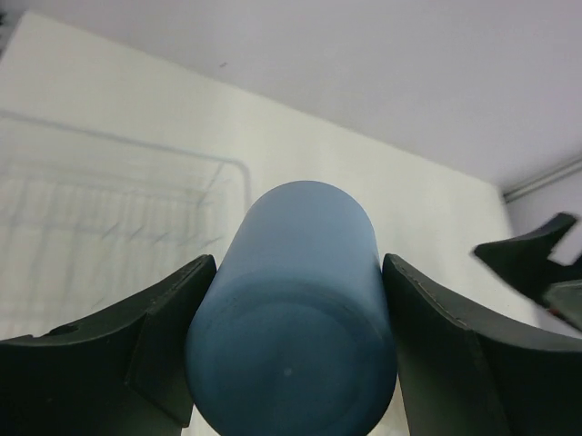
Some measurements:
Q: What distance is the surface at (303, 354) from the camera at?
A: 9.6 cm.
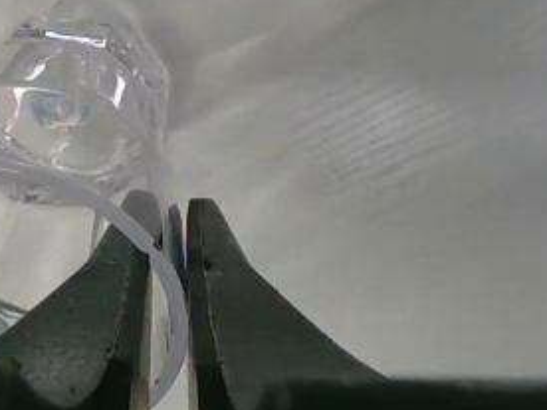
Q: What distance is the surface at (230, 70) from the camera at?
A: 17.4 cm.
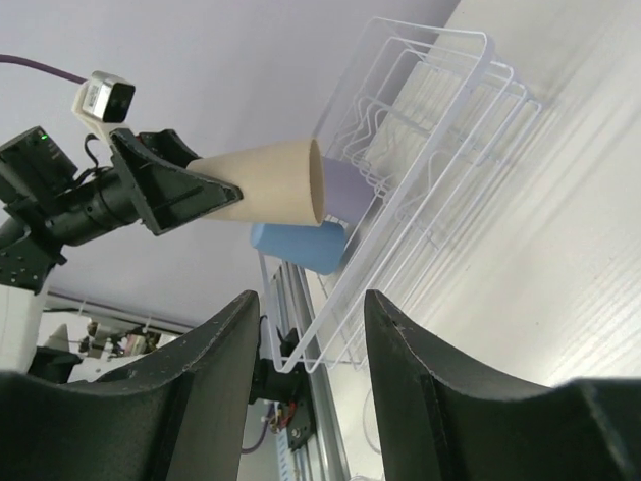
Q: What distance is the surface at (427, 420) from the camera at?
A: 6.7 cm.
